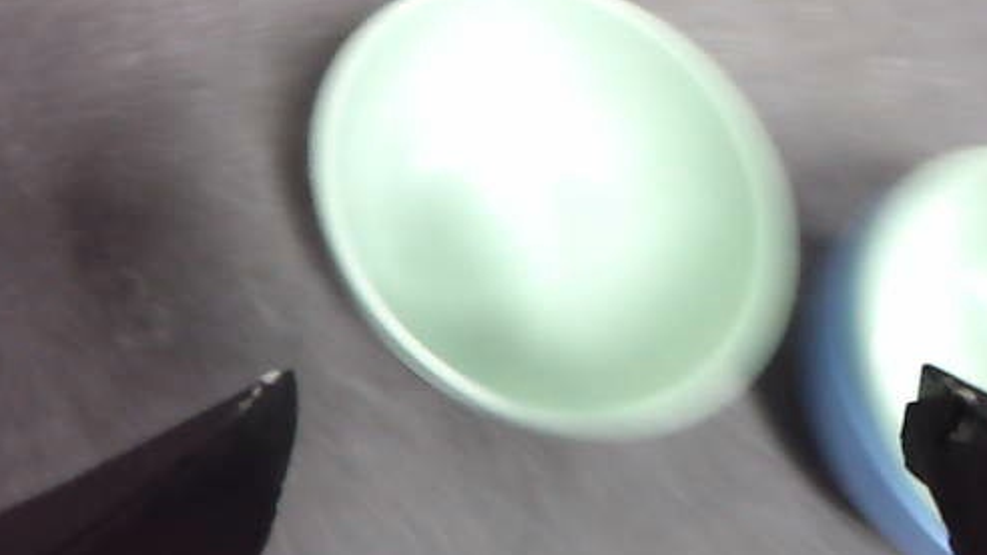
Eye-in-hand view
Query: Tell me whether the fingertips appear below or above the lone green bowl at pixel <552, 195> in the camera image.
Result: below
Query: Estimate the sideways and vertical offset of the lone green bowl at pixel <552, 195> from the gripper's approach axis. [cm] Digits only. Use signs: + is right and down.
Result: -1.8, 3.0
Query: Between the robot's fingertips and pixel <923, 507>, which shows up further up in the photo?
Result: the robot's fingertips
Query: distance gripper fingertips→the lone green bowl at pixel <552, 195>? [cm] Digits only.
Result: 18.2
